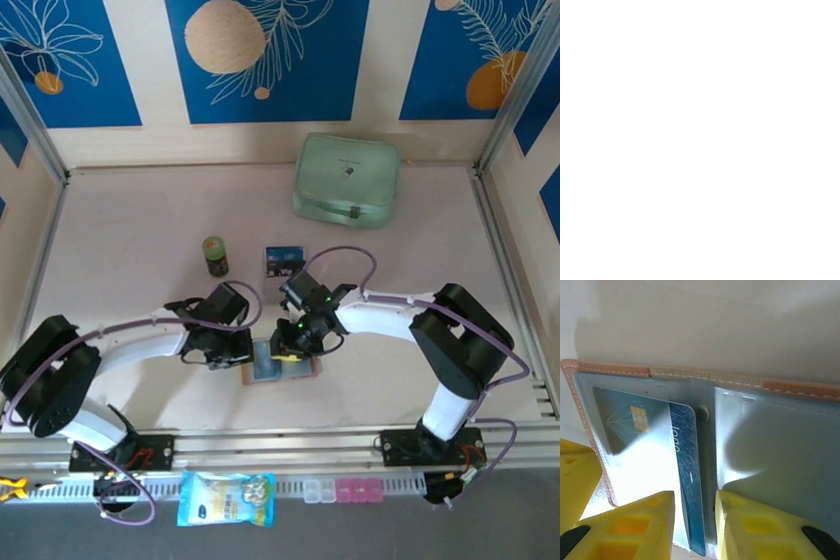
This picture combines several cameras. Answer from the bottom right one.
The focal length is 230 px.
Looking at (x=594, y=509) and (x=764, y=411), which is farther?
(x=594, y=509)

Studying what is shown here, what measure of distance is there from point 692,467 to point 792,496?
0.04m

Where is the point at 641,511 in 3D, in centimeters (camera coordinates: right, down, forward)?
(-1.8, 2.9, 7.2)

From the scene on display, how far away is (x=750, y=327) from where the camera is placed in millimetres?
63

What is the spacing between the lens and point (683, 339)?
0.07 m

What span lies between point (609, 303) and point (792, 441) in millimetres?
81

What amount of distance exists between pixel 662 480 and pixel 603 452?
4.1cm

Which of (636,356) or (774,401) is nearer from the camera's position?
(774,401)

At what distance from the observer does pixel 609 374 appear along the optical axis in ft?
0.31

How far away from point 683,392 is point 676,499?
5.2 centimetres

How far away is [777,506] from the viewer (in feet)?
0.27

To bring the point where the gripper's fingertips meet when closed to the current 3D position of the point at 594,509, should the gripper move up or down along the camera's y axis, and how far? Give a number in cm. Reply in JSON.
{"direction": "down", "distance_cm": 4.2}

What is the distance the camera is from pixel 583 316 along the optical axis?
3.75 inches

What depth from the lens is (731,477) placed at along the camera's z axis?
0.277 ft

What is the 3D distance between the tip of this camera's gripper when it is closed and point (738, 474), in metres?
0.02

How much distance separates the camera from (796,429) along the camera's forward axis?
66 mm

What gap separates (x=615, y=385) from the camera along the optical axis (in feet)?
0.30

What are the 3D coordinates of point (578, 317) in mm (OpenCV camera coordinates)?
(-53, -44, 97)

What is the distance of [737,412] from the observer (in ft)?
0.24

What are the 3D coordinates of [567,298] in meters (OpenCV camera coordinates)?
(-0.056, -0.052, 0.095)

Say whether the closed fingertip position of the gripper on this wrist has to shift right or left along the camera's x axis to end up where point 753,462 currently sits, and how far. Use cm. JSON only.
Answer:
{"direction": "right", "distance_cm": 2.0}

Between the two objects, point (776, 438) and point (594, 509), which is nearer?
point (776, 438)

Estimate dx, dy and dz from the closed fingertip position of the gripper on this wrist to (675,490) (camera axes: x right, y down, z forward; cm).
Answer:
(-0.9, -0.2, 0.8)

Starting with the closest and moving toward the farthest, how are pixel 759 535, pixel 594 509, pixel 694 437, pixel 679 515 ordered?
pixel 759 535, pixel 694 437, pixel 679 515, pixel 594 509

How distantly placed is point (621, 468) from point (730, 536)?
0.251ft

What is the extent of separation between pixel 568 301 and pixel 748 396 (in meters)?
0.09

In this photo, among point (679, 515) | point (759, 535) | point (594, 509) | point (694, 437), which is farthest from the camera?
point (594, 509)
